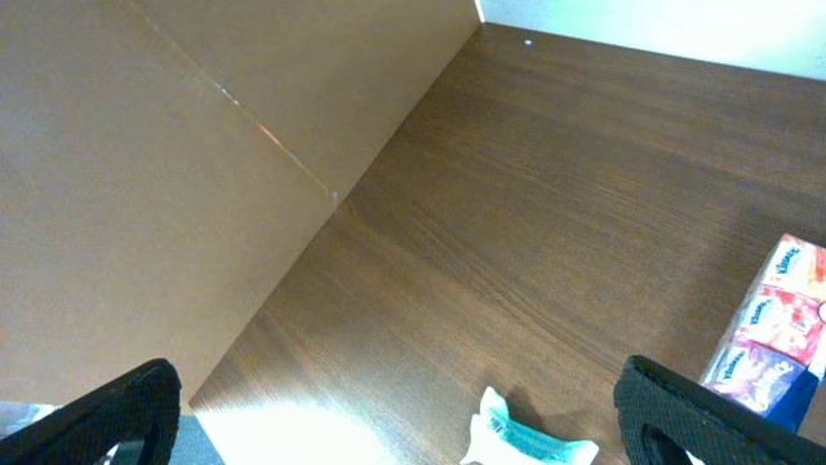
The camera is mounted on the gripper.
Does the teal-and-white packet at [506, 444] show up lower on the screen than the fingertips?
Yep.

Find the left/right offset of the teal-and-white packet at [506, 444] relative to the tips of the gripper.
Measured sideways from the fingers, the position of the teal-and-white packet at [506, 444] is 0.092 meters to the right.

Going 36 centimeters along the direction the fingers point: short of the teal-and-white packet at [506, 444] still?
Nope

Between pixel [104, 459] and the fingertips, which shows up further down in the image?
Pixel [104, 459] is further down in the image.

